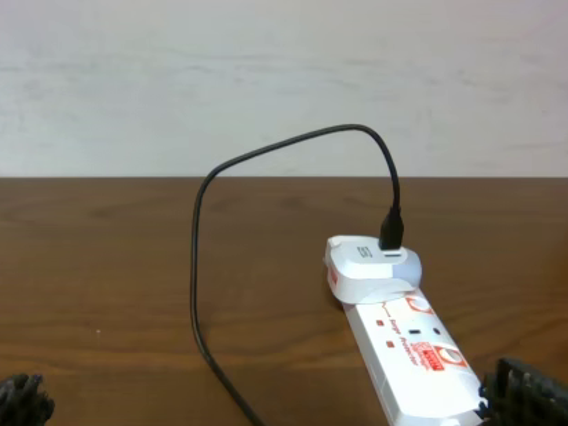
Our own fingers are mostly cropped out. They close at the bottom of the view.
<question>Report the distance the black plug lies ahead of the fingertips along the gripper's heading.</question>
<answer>24.8 centimeters</answer>
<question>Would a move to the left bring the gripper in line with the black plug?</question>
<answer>Nope</answer>
